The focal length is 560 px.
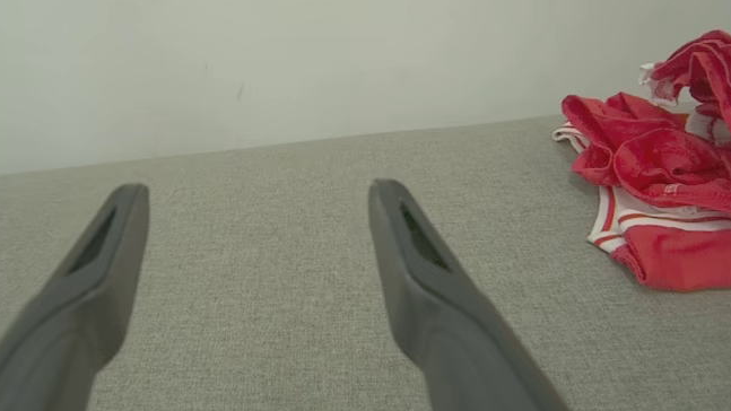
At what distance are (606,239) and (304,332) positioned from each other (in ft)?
0.547

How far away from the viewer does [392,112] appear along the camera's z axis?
2.102 feet

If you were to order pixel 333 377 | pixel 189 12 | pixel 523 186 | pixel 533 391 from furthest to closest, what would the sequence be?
pixel 189 12, pixel 523 186, pixel 333 377, pixel 533 391

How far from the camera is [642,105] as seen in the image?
15.62 inches

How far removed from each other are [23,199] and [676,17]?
0.651 metres

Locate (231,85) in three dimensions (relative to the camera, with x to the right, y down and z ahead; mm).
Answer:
(-154, -139, 615)

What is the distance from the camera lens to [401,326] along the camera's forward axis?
3.68 inches

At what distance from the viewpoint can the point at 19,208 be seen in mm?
396

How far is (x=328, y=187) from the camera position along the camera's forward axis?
0.392 metres

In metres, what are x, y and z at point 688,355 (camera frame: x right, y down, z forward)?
(0.135, 0.063, 0.256)

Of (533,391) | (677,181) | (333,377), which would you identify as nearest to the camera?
(533,391)

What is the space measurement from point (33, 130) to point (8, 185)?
0.738 feet

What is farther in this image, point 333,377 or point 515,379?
point 333,377

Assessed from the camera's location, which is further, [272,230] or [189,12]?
[189,12]

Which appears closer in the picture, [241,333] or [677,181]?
[241,333]

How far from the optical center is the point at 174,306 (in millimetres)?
287

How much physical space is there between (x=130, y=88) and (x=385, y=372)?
1.651ft

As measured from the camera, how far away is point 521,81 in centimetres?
63.2

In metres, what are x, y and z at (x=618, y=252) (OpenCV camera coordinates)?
(0.126, 0.023, 0.302)

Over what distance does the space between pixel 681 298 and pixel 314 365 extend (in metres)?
0.175

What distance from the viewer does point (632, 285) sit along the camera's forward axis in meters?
0.292

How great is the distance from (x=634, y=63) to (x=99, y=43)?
1.917ft

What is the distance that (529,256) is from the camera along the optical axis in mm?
312
